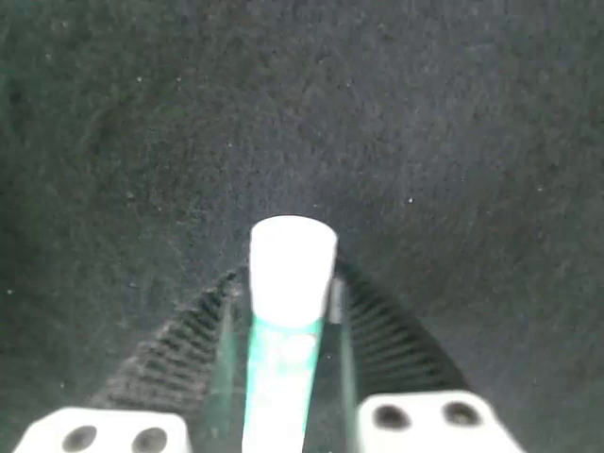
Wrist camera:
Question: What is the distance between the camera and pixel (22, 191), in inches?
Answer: Around 5.3in

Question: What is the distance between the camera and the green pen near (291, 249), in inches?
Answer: Around 4.7in

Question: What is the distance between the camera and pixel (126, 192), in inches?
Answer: Around 5.3in

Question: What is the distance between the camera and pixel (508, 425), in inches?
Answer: Around 6.8in

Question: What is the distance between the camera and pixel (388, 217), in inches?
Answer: Around 5.6in

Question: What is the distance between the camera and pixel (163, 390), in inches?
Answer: Around 3.4in

